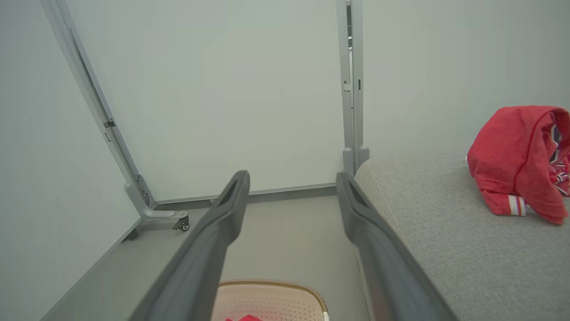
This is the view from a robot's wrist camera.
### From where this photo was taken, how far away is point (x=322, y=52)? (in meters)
0.769 m

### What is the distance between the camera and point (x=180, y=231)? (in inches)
38.2 in

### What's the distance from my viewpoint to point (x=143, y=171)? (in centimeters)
101.6 cm

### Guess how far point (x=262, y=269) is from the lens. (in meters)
0.715 m

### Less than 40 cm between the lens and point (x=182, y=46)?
No

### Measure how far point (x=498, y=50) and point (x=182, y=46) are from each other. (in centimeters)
111.1 cm

